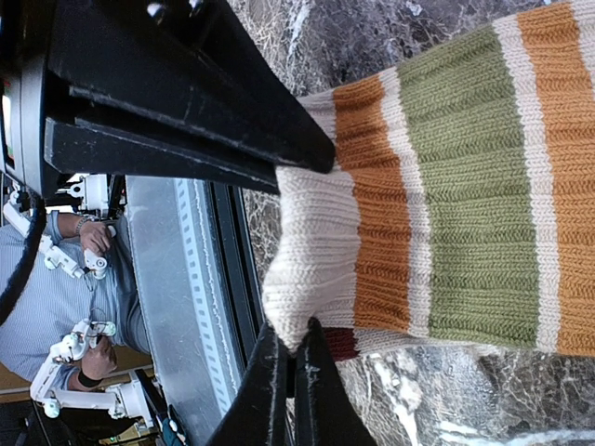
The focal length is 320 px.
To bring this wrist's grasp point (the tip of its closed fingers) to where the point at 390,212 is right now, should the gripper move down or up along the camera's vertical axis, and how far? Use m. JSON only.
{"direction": "up", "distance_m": 0.033}

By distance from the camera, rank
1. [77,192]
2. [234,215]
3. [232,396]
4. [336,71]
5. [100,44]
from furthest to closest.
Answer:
[77,192] > [232,396] > [234,215] > [336,71] > [100,44]

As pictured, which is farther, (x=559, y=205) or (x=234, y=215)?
(x=234, y=215)

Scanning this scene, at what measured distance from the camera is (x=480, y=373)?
8.0 cm

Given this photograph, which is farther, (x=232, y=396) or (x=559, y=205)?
(x=232, y=396)

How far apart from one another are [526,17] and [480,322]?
0.081 meters

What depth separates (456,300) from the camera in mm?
77

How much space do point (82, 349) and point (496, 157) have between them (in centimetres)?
106.8

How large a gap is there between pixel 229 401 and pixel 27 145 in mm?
255

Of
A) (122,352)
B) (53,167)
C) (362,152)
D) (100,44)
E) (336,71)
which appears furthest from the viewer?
(122,352)

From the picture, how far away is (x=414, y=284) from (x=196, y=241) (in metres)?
0.206

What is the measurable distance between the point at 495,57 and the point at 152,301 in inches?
20.80

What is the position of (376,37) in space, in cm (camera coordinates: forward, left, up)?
(10.0, -3.3, 6.8)

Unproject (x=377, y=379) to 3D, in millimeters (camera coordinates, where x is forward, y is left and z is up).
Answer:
(116, -37, -64)

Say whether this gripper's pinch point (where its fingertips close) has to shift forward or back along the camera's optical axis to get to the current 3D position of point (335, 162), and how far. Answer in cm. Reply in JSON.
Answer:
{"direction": "forward", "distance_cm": 1.8}

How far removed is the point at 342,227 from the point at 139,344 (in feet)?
3.001

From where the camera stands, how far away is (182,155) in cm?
7.7

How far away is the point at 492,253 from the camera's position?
0.228ft

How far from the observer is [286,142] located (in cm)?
8.0

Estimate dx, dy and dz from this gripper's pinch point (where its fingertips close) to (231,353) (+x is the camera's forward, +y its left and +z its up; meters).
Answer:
(0.149, 0.045, -0.070)

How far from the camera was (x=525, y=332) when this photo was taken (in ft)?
0.201

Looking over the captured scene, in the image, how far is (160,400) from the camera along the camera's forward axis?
0.640 metres

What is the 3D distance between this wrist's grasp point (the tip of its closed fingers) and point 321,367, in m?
0.024

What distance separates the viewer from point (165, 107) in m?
0.062

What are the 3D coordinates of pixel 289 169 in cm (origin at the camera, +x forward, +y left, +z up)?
(8.5, 0.0, 1.5)

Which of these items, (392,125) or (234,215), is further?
(234,215)

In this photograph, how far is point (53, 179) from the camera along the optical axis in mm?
73
